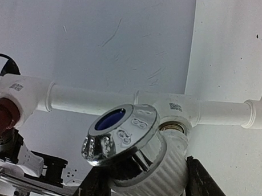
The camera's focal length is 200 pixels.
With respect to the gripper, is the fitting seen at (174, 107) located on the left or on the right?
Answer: right
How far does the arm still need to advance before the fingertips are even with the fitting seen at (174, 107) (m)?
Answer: 0.078 m
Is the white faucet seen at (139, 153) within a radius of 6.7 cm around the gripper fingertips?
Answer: yes
